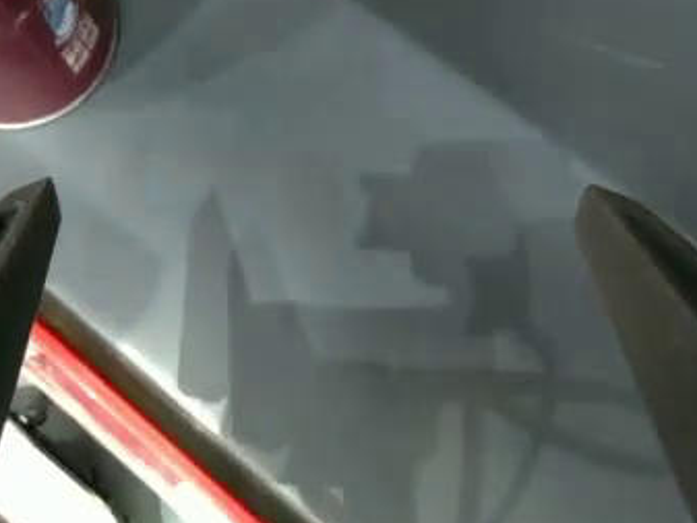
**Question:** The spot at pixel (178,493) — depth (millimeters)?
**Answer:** Estimated at 210 mm.

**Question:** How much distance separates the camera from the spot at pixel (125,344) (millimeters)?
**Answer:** Depth: 213 mm.

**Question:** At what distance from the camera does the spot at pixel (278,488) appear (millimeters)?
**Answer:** 210 mm or so.

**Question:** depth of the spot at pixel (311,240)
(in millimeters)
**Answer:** Somewhere near 229 mm.

